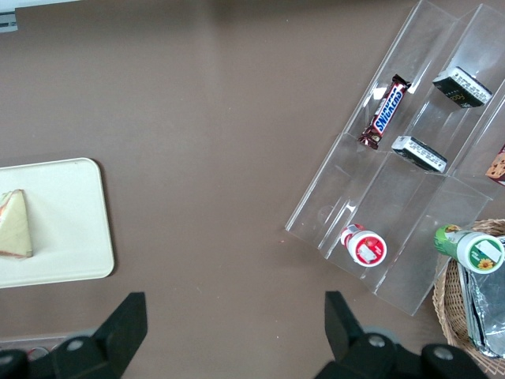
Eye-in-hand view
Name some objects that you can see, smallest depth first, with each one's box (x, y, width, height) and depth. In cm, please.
white red bottle: [340, 224, 47, 44]; 44.0 cm
chocolate bar: [391, 136, 56, 37]; 47.9 cm
chocolate bar: [358, 74, 53, 75]; 52.4 cm

